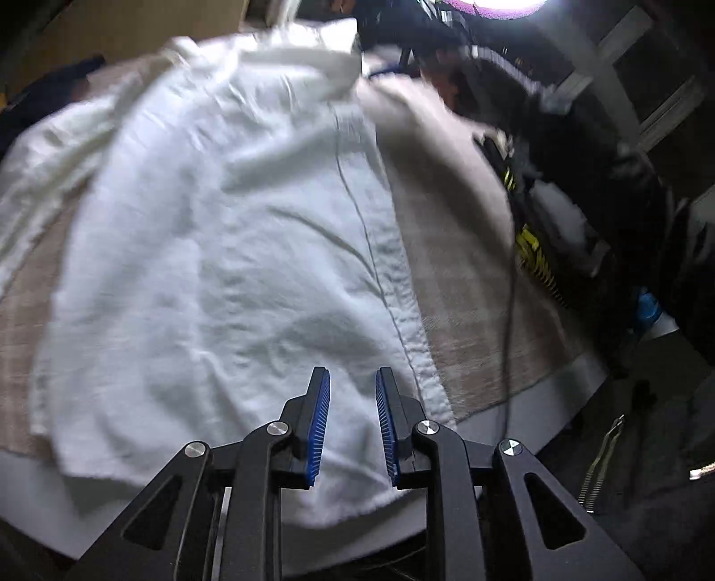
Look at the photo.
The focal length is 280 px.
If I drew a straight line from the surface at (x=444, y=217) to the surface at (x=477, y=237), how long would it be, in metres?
About 0.04m
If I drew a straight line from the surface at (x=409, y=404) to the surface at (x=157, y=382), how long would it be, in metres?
About 0.13m
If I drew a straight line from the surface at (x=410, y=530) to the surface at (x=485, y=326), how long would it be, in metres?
About 0.17m
